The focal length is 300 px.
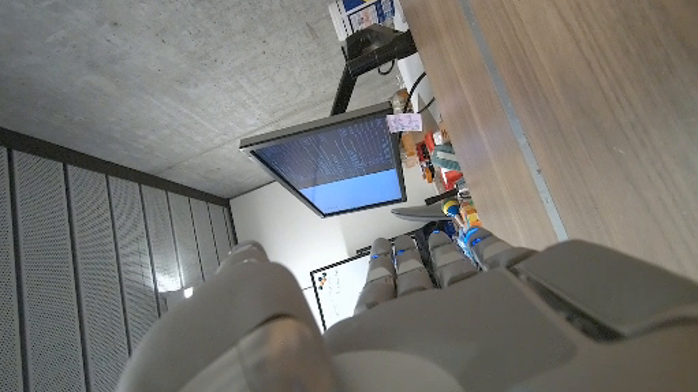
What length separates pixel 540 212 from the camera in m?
0.290

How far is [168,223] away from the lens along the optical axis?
82.66 inches

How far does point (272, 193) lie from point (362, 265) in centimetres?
113.6

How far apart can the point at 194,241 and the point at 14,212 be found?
1011 millimetres

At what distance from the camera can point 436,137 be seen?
2.562 ft

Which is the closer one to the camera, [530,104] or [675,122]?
[675,122]

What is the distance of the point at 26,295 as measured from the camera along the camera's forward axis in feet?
4.206

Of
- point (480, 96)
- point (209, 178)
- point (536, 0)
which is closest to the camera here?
point (536, 0)

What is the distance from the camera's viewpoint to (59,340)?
1.327 meters

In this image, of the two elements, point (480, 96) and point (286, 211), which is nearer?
point (480, 96)

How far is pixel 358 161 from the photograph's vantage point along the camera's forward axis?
2.828 ft

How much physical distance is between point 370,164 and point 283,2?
75.6 cm

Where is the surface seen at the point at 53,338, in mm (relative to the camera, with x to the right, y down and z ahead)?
(-1306, 579, 1314)

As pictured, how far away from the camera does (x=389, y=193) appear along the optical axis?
108.8 cm

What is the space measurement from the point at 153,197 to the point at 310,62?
4.544 feet

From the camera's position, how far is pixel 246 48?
135.6 centimetres

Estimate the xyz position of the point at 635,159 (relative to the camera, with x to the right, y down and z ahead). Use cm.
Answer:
(15.0, -1.7, 15.9)

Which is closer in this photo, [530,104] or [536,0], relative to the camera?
[536,0]

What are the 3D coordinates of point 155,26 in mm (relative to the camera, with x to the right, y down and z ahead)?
(-718, -572, 1162)

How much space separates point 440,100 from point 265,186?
7.726ft

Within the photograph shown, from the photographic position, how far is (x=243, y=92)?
1.584 meters

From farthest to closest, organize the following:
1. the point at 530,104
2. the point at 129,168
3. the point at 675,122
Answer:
the point at 129,168 > the point at 530,104 > the point at 675,122

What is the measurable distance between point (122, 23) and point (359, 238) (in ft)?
6.095
